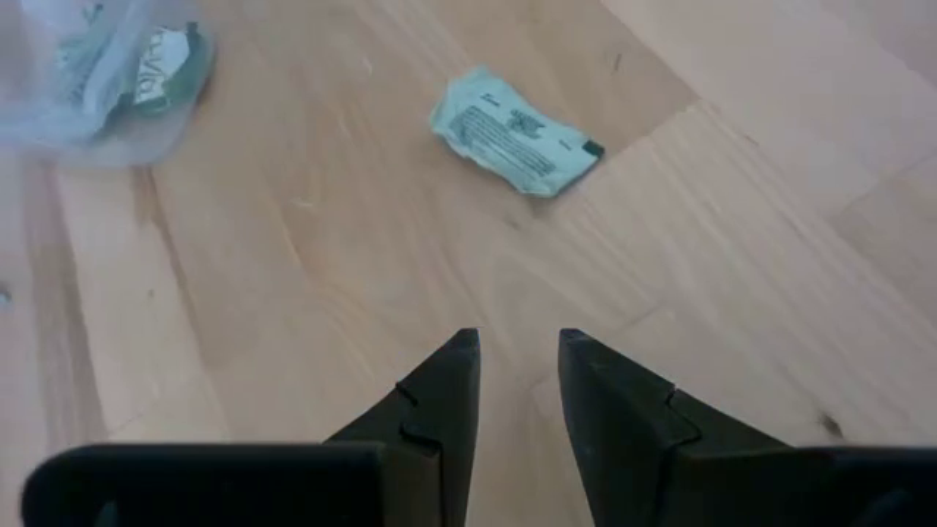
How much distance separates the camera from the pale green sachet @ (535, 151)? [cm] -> 14.9 centimetres
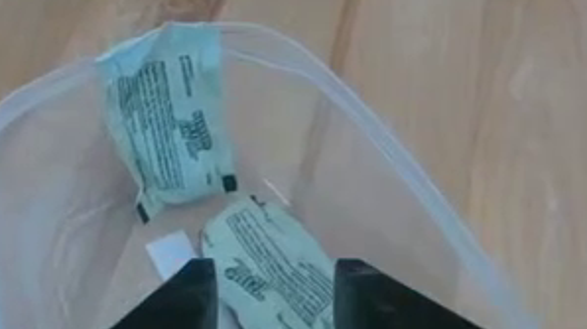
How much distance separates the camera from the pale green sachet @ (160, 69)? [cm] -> 16.0 centimetres
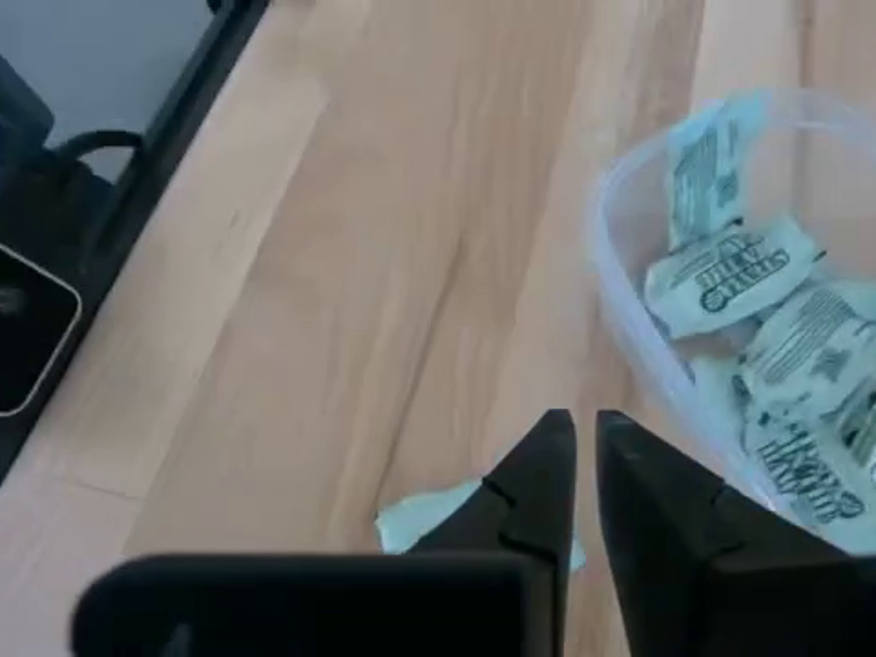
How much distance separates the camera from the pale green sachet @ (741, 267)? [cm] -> 19.4 centimetres
